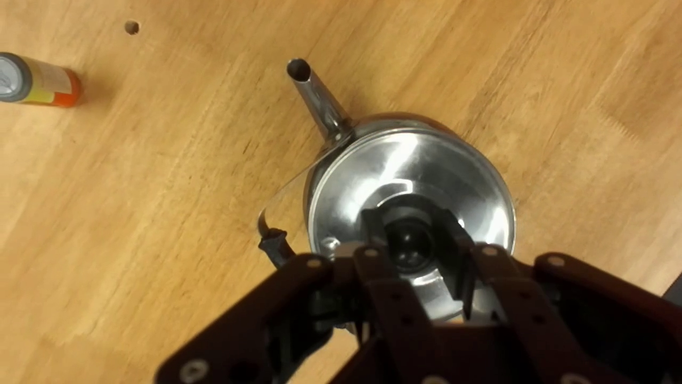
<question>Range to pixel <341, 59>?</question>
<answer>274 mm</answer>
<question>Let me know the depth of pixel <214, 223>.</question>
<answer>293 mm</answer>
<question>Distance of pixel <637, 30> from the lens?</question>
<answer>273 mm</answer>
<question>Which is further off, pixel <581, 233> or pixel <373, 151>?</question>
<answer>pixel <581, 233></answer>
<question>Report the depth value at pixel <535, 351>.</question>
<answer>77 mm</answer>
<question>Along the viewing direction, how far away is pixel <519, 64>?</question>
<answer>276 mm</answer>
